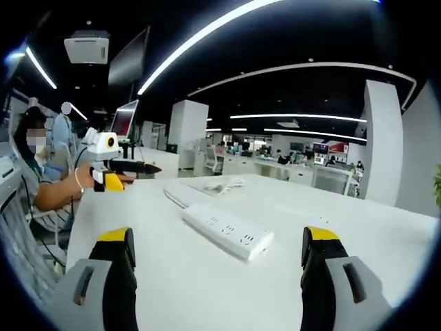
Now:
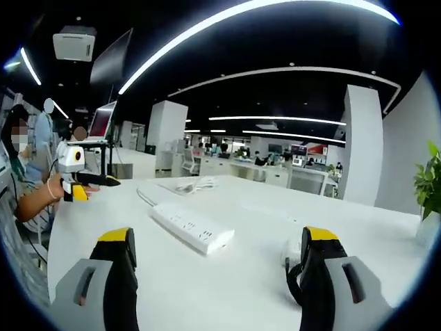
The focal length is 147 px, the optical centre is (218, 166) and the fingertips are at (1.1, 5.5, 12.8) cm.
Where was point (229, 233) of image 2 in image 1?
[268, 236]
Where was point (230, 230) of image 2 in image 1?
[269, 233]
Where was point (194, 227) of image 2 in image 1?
[233, 230]
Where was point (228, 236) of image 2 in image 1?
[268, 239]
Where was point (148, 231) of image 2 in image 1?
[182, 236]
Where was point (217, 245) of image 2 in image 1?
[258, 249]
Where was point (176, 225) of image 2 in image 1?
[213, 229]
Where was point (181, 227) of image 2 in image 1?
[219, 231]
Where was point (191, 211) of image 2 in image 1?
[224, 213]
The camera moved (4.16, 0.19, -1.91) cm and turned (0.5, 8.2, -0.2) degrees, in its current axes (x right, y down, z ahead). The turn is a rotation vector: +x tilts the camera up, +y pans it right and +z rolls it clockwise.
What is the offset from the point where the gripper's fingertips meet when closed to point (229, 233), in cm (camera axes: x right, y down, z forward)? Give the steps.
In image 1: (268, 236)
Lens distortion: too large to triangulate
Depth ≈ 29.0 cm
Right of the camera ≈ 2.4 cm
Down from the camera ≈ 14.2 cm
From the fingertips = (right, down, depth) - fingertips = (2.4, 14.2, 29.0) - (1.1, 5.5, 12.8) = (1.3, 8.7, 16.2) cm
Between the fingers? no
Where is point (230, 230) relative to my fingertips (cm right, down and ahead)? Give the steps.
In image 1: (269, 233)
Lens distortion: too large to triangulate
Depth ≈ 29.2 cm
Right of the camera ≈ 2.6 cm
Down from the camera ≈ 13.6 cm
From the fingertips = (right, down, depth) - fingertips = (2.6, 13.6, 29.2) - (1.1, 5.5, 12.8) = (1.5, 8.1, 16.4) cm
Between the fingers? no
